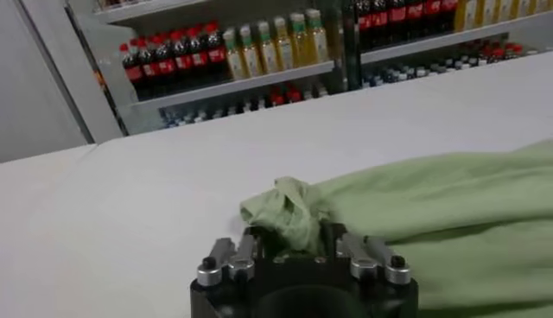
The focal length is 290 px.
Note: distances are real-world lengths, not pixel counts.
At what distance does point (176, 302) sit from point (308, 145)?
0.243 meters

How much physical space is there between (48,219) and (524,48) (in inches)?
72.86

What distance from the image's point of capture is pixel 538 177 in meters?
0.267

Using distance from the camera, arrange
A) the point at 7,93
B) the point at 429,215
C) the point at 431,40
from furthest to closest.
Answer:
the point at 7,93 → the point at 431,40 → the point at 429,215

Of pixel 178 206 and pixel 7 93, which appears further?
pixel 7 93

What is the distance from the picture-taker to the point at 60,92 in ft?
5.914

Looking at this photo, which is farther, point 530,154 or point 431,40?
point 431,40

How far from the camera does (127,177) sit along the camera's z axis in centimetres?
41.1

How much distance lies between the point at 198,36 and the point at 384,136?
1.069 metres

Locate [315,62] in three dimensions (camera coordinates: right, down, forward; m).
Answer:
(0.170, -0.439, 1.237)

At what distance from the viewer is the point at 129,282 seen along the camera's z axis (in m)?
0.249

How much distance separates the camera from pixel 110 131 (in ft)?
6.393

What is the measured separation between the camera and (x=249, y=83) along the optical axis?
1.230 metres

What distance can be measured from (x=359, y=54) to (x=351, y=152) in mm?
933

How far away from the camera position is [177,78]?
124.1 cm

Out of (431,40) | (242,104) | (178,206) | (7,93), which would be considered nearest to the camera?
(178,206)

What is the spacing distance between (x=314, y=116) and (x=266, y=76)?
0.825 m

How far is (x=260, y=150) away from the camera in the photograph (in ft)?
1.311

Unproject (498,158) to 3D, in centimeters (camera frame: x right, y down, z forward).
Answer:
(21.6, -0.5, 27.6)

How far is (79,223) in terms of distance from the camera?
337mm

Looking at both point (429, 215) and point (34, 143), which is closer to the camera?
point (429, 215)

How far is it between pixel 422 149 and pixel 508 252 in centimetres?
13.4

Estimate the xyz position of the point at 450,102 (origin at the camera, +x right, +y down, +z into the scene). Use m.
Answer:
(0.254, -0.090, 0.414)
